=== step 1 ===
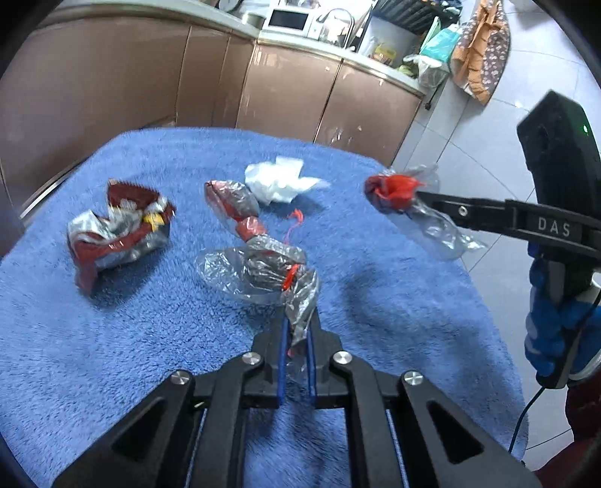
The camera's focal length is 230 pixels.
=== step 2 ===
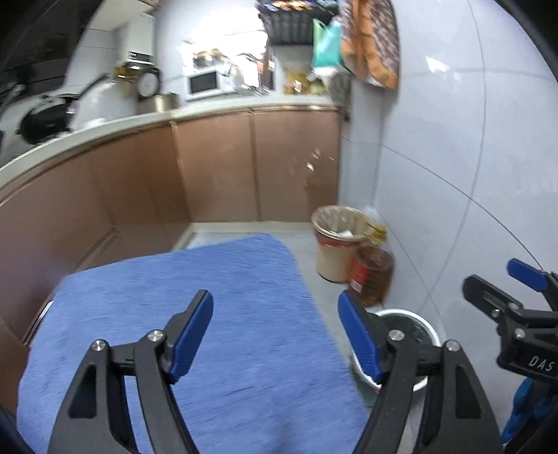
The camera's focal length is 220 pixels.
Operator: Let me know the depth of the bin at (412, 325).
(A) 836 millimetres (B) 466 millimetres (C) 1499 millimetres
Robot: (B)
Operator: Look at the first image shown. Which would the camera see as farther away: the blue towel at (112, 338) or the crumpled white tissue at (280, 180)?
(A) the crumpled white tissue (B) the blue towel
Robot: (A)
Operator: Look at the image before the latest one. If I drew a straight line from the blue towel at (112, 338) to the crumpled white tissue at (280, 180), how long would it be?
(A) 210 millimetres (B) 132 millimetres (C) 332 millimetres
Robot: (A)
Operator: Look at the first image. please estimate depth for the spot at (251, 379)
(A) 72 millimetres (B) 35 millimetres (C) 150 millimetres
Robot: (A)
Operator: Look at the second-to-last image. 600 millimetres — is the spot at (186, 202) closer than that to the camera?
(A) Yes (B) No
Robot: (A)
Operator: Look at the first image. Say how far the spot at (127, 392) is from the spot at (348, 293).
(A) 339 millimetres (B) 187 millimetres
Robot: (B)
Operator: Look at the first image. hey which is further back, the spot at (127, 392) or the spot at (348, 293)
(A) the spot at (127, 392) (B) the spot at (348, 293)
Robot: (B)
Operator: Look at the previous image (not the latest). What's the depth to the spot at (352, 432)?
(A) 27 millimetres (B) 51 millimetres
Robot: (B)
